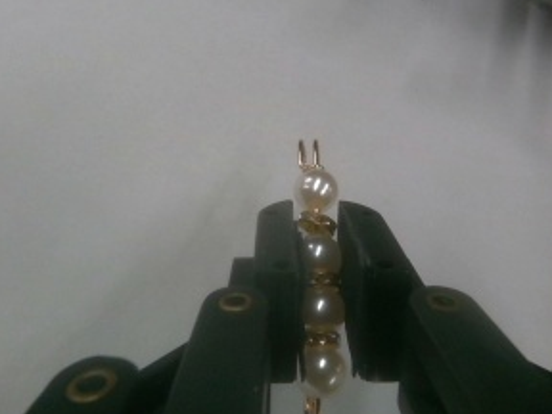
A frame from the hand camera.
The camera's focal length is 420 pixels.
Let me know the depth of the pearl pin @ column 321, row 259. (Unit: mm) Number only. 93
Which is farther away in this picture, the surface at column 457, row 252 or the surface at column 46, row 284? surface at column 457, row 252
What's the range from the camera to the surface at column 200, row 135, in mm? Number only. 155
